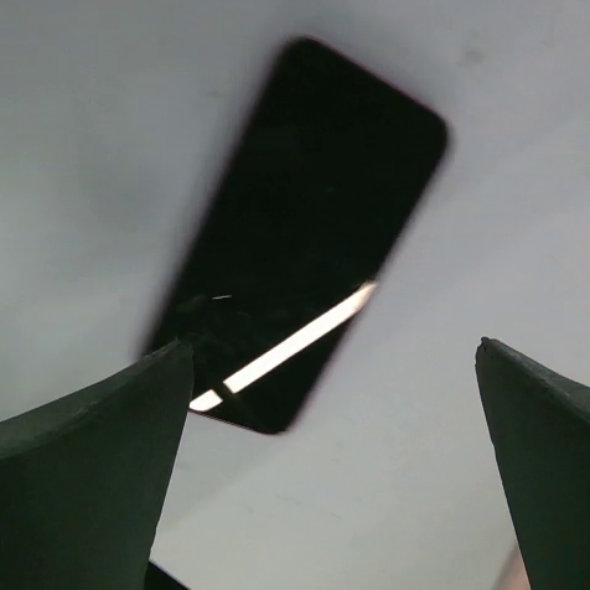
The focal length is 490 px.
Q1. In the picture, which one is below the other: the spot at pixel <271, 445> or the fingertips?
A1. the spot at pixel <271, 445>

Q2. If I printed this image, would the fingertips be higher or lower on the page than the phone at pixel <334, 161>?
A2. lower

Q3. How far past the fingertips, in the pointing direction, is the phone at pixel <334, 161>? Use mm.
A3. 65 mm

